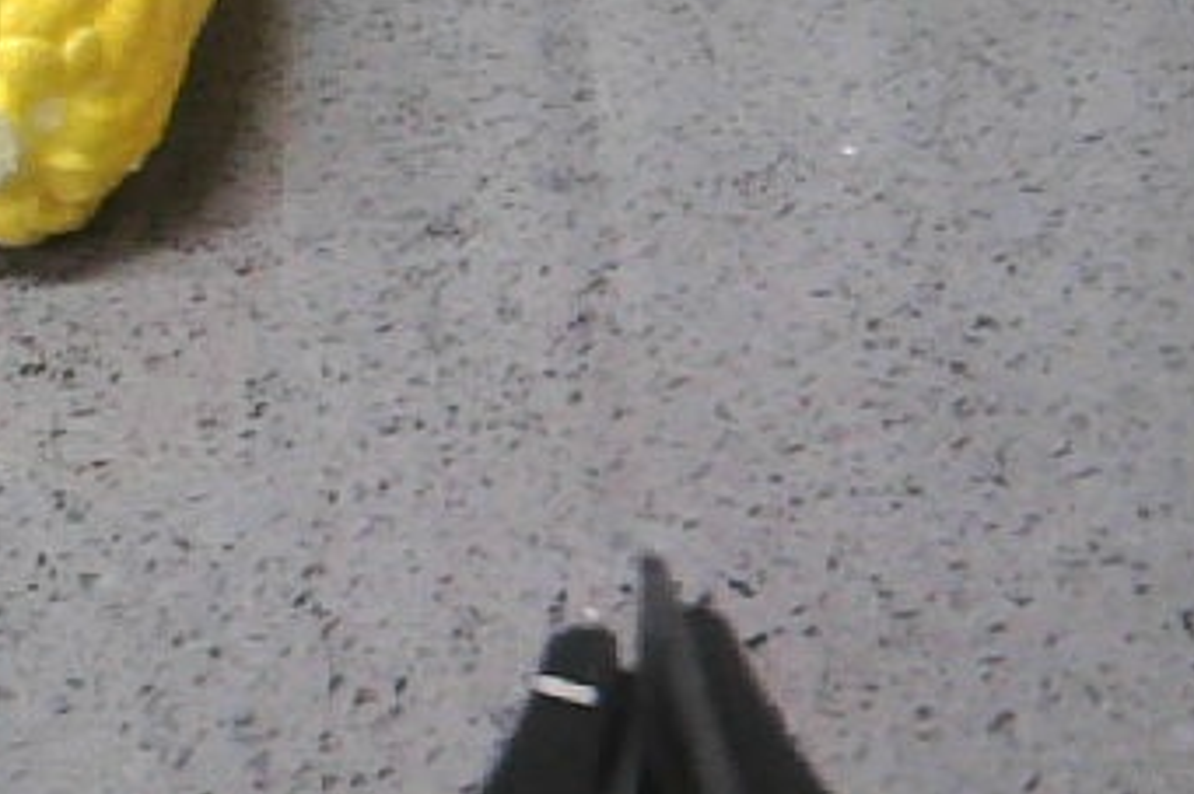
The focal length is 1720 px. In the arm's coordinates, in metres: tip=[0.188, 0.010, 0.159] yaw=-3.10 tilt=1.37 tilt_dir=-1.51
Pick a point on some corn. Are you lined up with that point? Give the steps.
Corn: at (8, 61)
Going straight down, the gripper lands: below the image
Error right in the image ~ -0.093 m
Error up in the image ~ 0.147 m
Image right, in the arm's axes = (cos(yaw), sin(yaw)) = (cos(-3.10), sin(-3.10)) = (-0.999, -0.042)
Image up, in the arm's axes = (-sin(yaw), cos(yaw)) = (0.042, -0.999)
Move = error right * image right + error up * image up = -0.093 * (-0.999, -0.042) + 0.147 * (0.042, -0.999) = (0.099, -0.143) m
Goal = tip + move = (0.188, 0.010) + (0.099, -0.143) = (0.287, -0.133) m
Length of the move = sqrt(0.099**2 + (-0.143)**2) = 0.174 m
Lined up (within 0.02 m)? 0.174 >= 0.02, so no
